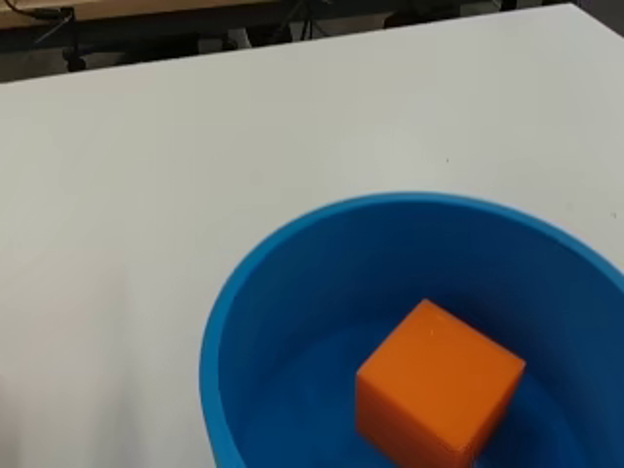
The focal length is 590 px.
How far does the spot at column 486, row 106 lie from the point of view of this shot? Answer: 50.0 centimeters
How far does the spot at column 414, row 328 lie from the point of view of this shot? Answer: 26.7 centimeters
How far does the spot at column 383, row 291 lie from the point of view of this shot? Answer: 29.2 centimeters
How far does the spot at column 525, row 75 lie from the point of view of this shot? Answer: 53.7 centimeters
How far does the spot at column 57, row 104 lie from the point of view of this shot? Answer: 50.4 centimeters
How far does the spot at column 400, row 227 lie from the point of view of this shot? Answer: 26.6 centimeters
